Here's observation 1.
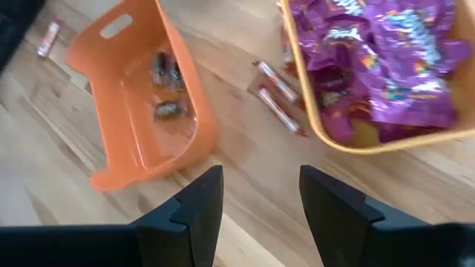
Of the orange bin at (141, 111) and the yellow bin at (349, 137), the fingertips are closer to the yellow bin.
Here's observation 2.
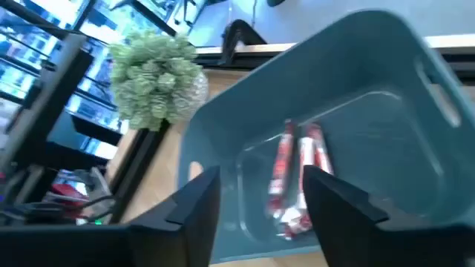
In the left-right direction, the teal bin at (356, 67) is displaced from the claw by 8 cm right.
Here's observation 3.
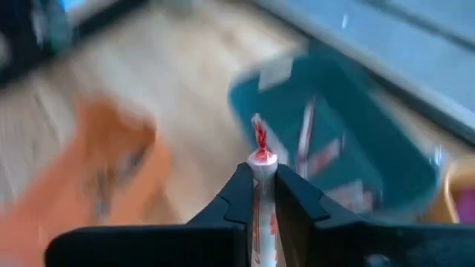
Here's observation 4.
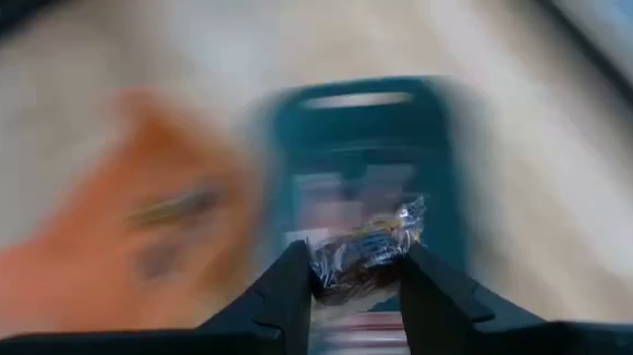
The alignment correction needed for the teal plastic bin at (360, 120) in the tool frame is 2 cm right and 1 cm up.
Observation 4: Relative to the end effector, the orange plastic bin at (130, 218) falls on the left.
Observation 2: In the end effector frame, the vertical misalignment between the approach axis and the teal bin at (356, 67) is 4 cm up.
